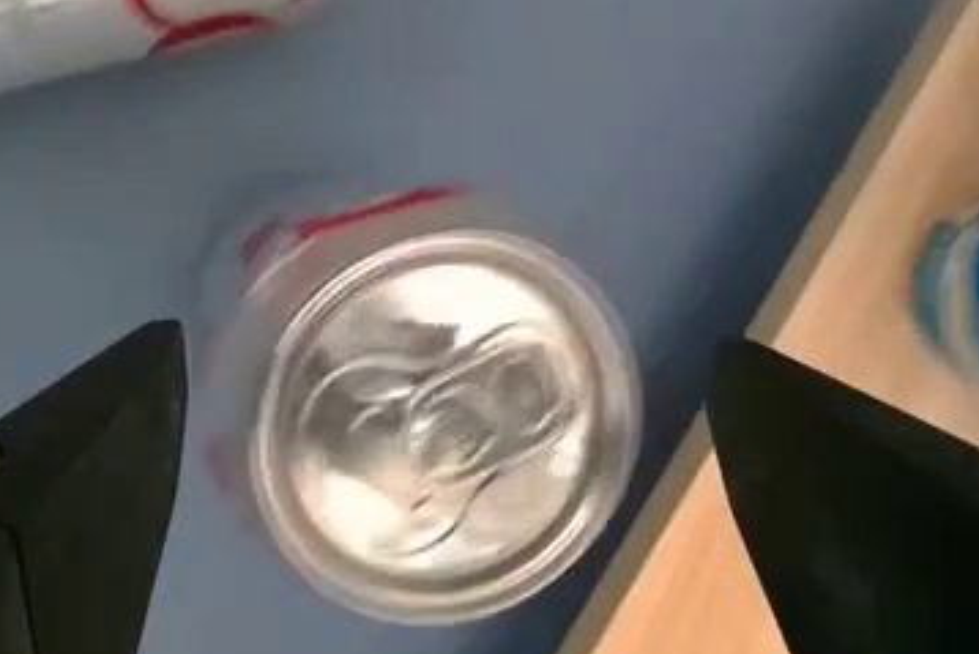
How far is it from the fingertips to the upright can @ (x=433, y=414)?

2.5cm.

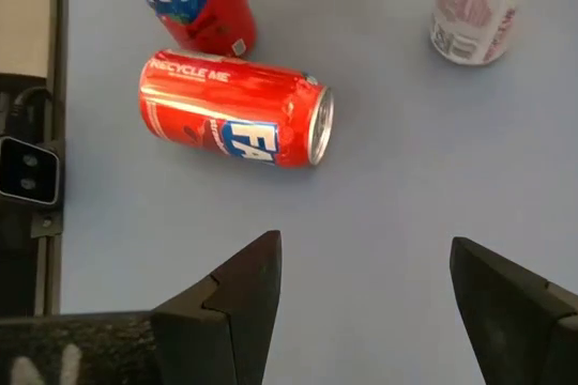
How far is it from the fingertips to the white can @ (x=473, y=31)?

21.4cm.

